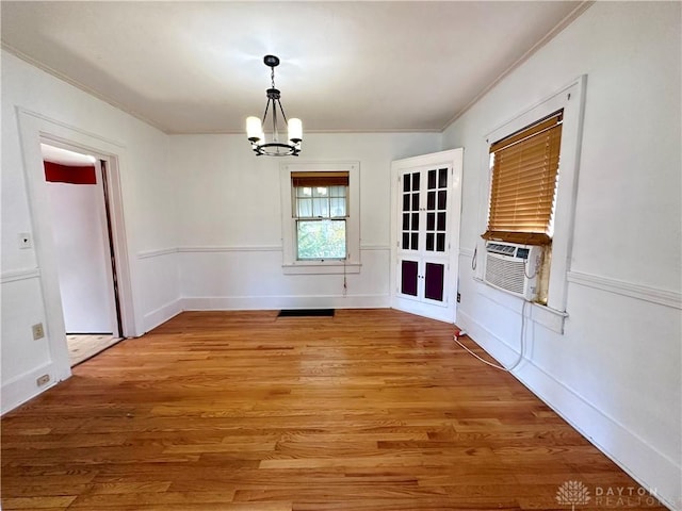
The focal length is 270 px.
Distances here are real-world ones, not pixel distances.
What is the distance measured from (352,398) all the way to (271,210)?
2.86 metres

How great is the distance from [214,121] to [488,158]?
328 cm

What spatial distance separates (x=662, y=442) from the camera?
4.17 feet

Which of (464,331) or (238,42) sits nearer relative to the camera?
(238,42)

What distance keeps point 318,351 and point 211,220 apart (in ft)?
8.50

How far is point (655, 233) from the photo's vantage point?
128 cm

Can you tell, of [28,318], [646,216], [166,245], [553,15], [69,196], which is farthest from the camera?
[166,245]

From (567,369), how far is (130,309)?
4.24m

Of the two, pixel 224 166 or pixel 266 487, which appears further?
pixel 224 166

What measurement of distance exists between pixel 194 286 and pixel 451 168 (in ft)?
13.2

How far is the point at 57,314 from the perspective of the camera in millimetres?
2242

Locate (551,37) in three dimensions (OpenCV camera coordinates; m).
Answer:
(1.48, -1.54, 1.88)

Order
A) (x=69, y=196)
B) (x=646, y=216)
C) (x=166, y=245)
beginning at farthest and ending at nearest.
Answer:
(x=166, y=245) > (x=69, y=196) > (x=646, y=216)

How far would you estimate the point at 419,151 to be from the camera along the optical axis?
3.90m

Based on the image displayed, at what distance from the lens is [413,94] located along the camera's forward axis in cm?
275

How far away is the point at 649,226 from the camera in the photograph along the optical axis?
1309 millimetres

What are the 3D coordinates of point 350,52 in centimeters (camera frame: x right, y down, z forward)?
(7, -157, 206)

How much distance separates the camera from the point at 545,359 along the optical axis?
6.56 ft

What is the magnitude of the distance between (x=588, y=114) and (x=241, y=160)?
374 cm

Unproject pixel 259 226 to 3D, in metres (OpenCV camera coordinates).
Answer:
(-1.23, -0.44, 4.00)

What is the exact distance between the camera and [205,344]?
2.96 m

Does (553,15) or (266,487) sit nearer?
(266,487)

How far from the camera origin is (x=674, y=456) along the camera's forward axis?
1229mm
